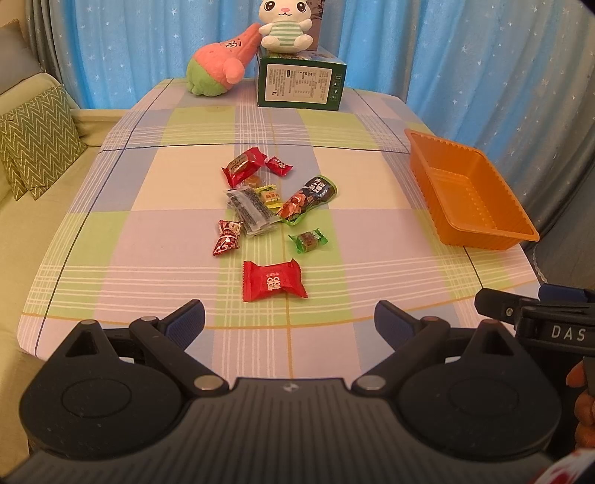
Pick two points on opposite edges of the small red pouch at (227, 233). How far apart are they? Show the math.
Physical span: about 4.2 cm
Opposite edges: (225, 253), (230, 220)
Span in the image = sqrt((230 - 225)^2 + (253 - 220)^2) = 33 px
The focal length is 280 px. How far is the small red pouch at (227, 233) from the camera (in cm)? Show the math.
Depth = focal length * physical span / span in the image = 280 * 4.2 / 33 = 35.6 cm
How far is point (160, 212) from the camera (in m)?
0.364
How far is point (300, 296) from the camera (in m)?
0.304
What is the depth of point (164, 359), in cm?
6.8
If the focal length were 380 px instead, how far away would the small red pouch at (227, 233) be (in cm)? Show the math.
Depth = focal length * physical span / span in the image = 380 * 4.2 / 33 = 48.4 cm
